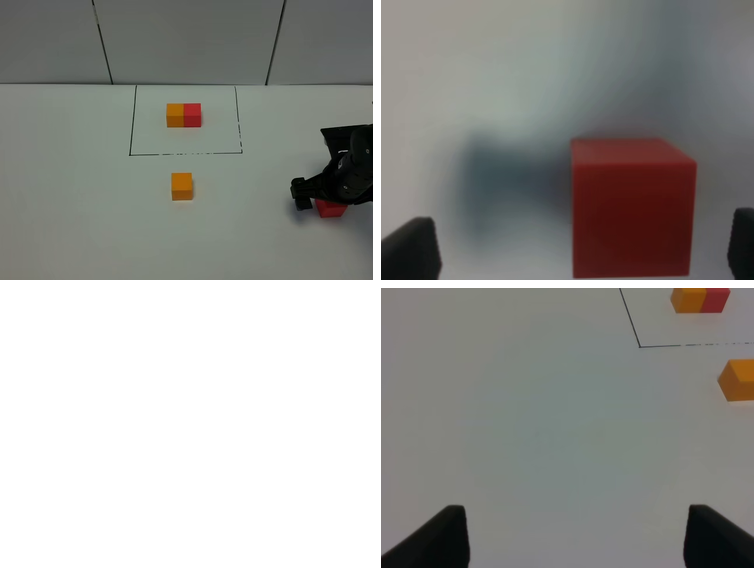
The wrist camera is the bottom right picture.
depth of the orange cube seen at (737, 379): 43.6 cm.
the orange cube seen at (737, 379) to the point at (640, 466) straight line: 16.7 cm.
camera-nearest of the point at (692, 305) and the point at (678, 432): The point at (678, 432).
